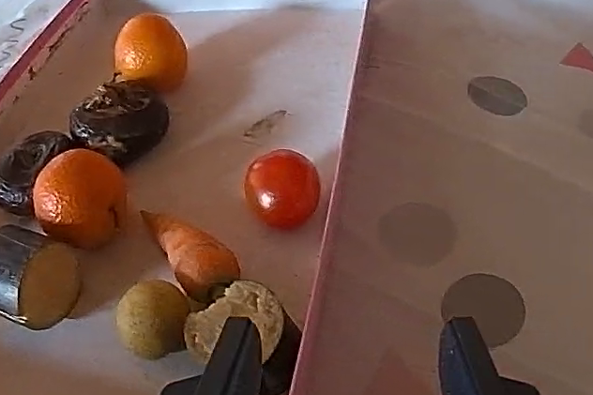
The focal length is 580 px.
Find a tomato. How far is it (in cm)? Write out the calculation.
Location: (281, 188)
Opposite edges: (265, 153), (302, 226)
Span in pixels = sqrt((302 - 265)^2 + (226 - 153)^2) = 82 px
Physical span: about 3.1 cm
Distance from the camera = focal length * physical span / span in pixels = 580 * 3.1 / 82 = 21.9 cm
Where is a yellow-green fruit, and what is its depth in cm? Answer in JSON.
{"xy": [152, 317], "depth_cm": 17.6}
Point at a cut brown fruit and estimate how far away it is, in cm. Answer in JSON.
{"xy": [255, 301], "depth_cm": 17.5}
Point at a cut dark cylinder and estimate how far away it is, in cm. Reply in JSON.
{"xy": [23, 280], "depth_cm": 17.5}
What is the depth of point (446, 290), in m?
0.207
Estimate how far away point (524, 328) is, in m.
0.195
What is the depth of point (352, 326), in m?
0.198
